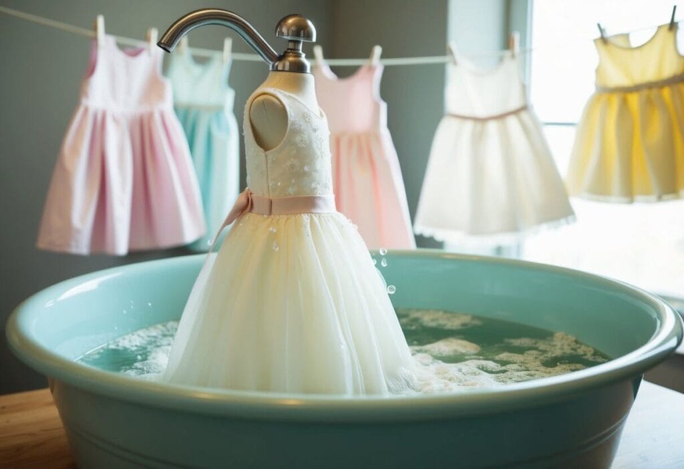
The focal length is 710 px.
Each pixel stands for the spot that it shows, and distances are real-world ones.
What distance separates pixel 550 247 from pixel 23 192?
4.31 feet

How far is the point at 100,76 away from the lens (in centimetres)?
155

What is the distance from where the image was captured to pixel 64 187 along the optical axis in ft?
4.95

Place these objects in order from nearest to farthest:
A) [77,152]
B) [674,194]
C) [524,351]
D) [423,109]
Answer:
1. [524,351]
2. [674,194]
3. [77,152]
4. [423,109]

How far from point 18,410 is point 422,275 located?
61 centimetres

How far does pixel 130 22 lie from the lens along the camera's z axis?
6.03ft

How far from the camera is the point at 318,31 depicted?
2184 mm

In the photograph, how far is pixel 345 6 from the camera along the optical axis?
7.06 ft

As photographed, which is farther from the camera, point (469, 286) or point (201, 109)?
point (201, 109)

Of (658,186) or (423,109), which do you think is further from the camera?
(423,109)

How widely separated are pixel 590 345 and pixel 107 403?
0.66 m

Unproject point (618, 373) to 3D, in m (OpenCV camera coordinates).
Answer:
(0.19, 0.10, 0.49)

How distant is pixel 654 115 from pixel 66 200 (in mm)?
1181

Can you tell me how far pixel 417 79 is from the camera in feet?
6.32

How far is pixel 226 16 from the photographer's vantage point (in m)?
0.73

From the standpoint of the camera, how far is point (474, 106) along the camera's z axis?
160 centimetres

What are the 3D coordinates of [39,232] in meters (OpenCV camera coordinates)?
(-0.65, 0.00, 1.53)

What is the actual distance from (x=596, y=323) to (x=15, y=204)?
4.56 ft

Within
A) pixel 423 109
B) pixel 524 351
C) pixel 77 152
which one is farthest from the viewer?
pixel 423 109

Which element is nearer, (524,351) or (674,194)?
(524,351)

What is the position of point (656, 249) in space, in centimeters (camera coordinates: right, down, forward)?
(68, 3, 154)

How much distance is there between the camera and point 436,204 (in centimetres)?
163

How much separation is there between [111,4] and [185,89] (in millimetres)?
310
